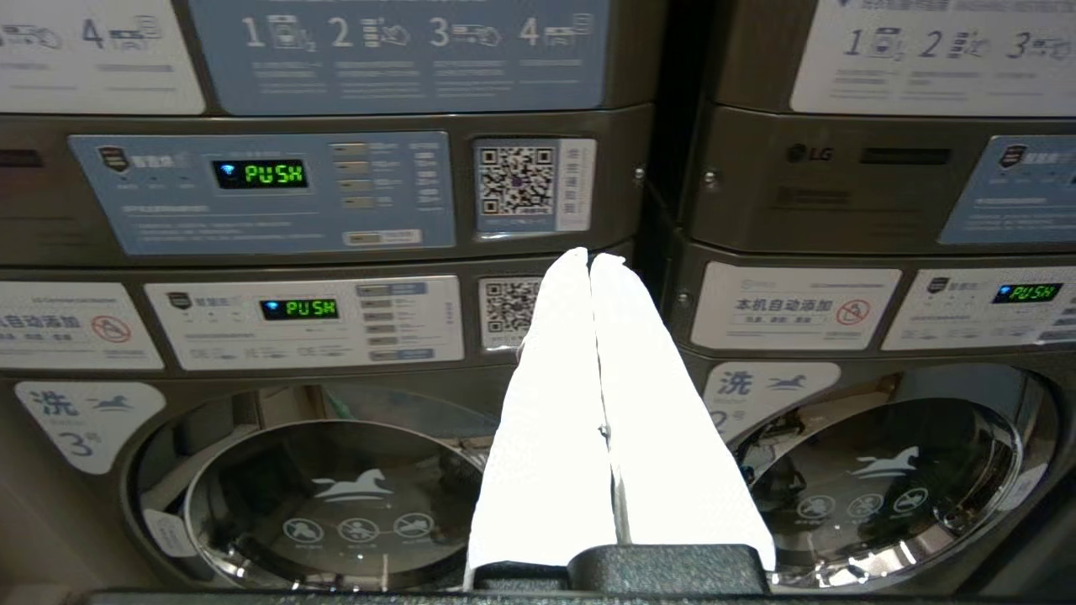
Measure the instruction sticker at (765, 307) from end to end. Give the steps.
Actual span ~ 19.2 cm
Opposite edges: (698, 305), (883, 312)
Span in pixels = sqrt((883 - 698)**2 + (312 - 305)**2) = 185 px
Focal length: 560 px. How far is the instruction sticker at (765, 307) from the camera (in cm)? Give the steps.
Distance from the camera = focal length * actual span / span in pixels = 560 * 19.2 / 185 = 58.1 cm
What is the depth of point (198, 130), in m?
0.414
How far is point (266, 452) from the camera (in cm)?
66.8
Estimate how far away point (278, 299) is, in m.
0.509
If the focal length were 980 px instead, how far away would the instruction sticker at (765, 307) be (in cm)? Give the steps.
Distance from the camera = focal length * actual span / span in pixels = 980 * 19.2 / 185 = 101.7 cm
